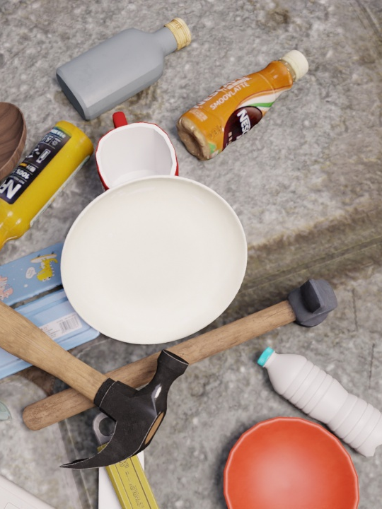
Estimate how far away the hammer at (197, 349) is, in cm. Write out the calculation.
Edges: (29, 428), (334, 293)
Actual span across the view ≈ 32.0 cm
Span in the image = √((334 − 29)² + (428 − 293)²) = 334 px
Focal length ≈ 650 px
Distance from the camera = focal length × actual span ÷ span in the image = 650 × 32.0 ÷ 334 = 62.3 cm
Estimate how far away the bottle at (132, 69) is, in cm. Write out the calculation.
Edges: (66, 97), (188, 27)
Actual span across the view ≈ 16.6 cm
Span in the image = √((188 − 66)² + (97 − 27)²) = 141 px
Distance from the camera = focal length × actual span ÷ span in the image = 650 × 16.6 ÷ 141 = 76.5 cm
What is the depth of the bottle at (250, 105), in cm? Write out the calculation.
Edges: (184, 145), (306, 58)
Actual span across the view ≈ 17.0 cm
Span in the image = √((306 − 184)² + (145 − 58)²) = 150 px
Distance from the camera = focal length × actual span ÷ span in the image = 650 × 17.0 ÷ 150 = 73.7 cm
